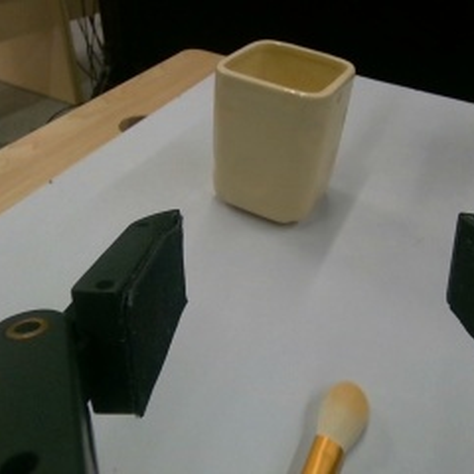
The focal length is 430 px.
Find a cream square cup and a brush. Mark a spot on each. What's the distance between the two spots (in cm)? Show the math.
Cream square cup: at (285, 160), depth ≈ 29.8 cm
Brush: at (342, 417), depth ≈ 21.4 cm
Gap across the image ≈ 14.6 cm
Depth gap = 29.8 - 21.4 = 8.4 cm
Distance = √(gap across the image² + depth gap²) = √(14.6² + 8.4²) = 16.8 cm
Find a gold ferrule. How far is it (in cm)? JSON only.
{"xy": [322, 451], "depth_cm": 20.3}
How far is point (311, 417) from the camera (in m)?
0.229
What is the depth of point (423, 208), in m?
0.379
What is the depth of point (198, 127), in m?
0.443
